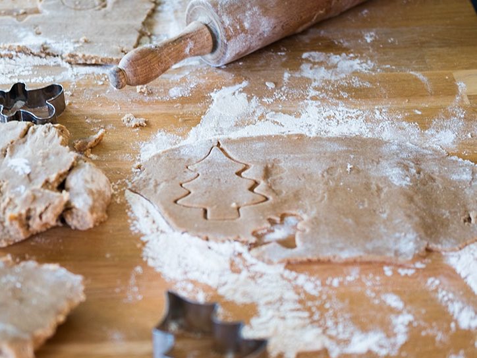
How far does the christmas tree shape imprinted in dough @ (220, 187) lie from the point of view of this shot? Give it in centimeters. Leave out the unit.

68

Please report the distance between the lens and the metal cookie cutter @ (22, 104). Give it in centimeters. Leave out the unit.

76

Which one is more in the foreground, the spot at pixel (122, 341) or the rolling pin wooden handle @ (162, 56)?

spot at pixel (122, 341)

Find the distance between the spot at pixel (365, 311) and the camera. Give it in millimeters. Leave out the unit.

612

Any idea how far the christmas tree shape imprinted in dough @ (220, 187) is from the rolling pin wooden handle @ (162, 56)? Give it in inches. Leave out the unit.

5

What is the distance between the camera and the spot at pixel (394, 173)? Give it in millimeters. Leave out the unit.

695

